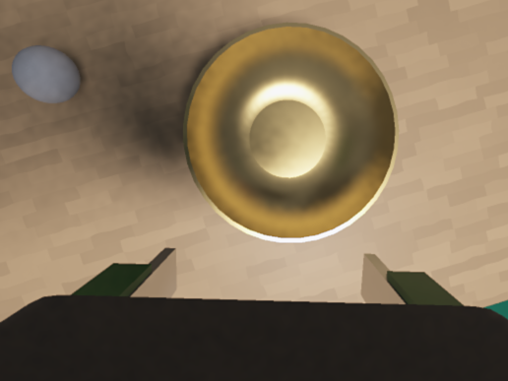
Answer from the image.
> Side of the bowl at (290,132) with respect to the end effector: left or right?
right
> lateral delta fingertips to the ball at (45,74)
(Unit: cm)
left by 16.5
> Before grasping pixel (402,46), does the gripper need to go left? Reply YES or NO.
NO.
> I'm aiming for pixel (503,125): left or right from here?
right
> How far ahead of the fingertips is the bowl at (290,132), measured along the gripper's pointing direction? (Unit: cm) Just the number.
12.9
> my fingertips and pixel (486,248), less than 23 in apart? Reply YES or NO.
YES.
